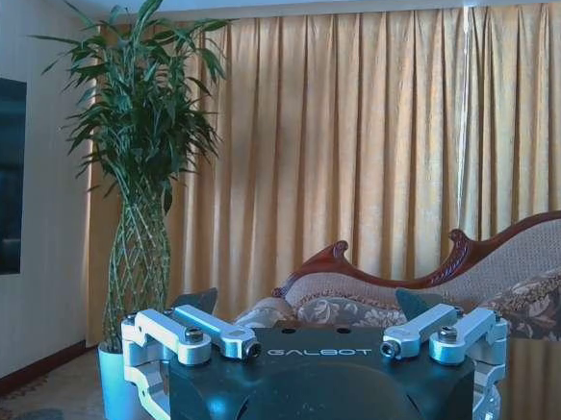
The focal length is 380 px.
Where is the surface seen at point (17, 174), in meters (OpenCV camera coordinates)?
(-1.274, -0.173, 1.851)

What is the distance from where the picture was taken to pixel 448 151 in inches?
91.03

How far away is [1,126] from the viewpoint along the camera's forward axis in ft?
5.92

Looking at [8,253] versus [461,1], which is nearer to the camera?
[8,253]

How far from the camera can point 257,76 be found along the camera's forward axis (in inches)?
100.09

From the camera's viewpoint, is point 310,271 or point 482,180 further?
point 482,180

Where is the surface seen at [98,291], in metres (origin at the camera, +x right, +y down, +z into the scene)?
(-1.290, 0.581, 2.707)

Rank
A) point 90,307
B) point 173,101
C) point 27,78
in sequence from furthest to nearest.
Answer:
point 90,307 → point 27,78 → point 173,101

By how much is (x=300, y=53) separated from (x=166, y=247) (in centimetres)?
151.9

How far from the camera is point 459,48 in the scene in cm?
231.6

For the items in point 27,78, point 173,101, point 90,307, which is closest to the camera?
point 173,101

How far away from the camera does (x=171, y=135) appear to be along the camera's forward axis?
1863mm

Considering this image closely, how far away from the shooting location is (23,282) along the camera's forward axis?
2.19m

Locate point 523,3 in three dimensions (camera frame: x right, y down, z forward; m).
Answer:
(1.492, -1.270, 2.267)

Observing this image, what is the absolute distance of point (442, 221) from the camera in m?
2.30

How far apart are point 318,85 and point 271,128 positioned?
0.41m

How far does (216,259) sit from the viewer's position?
2.55 metres

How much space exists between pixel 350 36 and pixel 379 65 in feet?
0.91

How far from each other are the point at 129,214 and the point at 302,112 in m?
1.26

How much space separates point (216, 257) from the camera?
255.1cm

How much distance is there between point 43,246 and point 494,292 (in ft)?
8.21

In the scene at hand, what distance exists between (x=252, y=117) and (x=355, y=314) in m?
1.51
